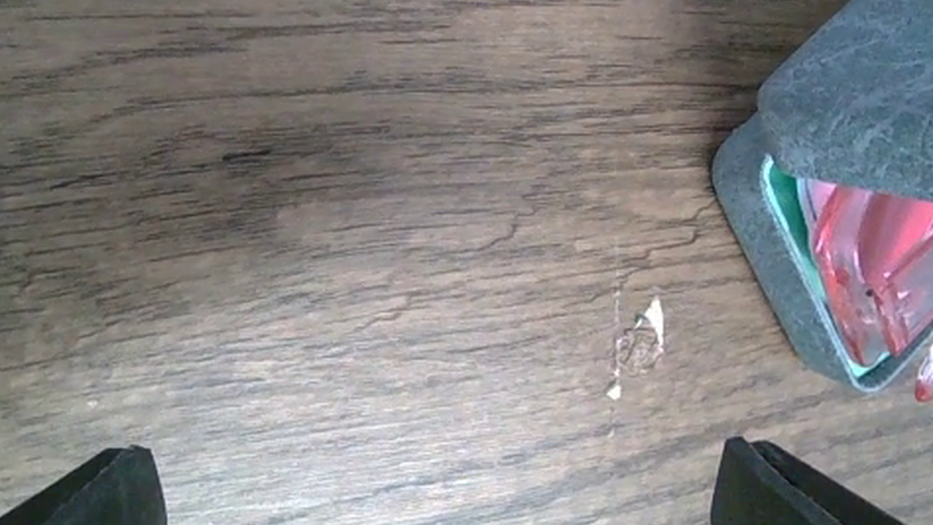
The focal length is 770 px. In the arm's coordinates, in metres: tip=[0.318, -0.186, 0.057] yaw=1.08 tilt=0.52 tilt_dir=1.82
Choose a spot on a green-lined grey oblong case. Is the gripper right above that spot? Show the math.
Green-lined grey oblong case: at (920, 95)
Spot straight below the gripper: (335, 377)
Error right in the picture ≈ 0.080 m
Error up in the picture ≈ 0.048 m
Picture right, in the arm's axes = (cos(yaw), sin(yaw)) = (cos(1.08), sin(1.08)) = (0.471, 0.882)
Picture up, in the arm's axes = (-sin(yaw), cos(yaw)) = (-0.882, 0.471)
Move = error right * picture right + error up * picture up = 0.080 * (0.471, 0.882) + 0.048 * (-0.882, 0.471) = (-0.005, 0.093) m
Target = tip + move = (0.318, -0.186) + (-0.005, 0.093) = (0.313, -0.093) m
Distance to move = sqrt((-0.005)^2 + 0.093^2) = 0.093 m
Lined up (within 0.02 m)? 0.093 >= 0.02, so no
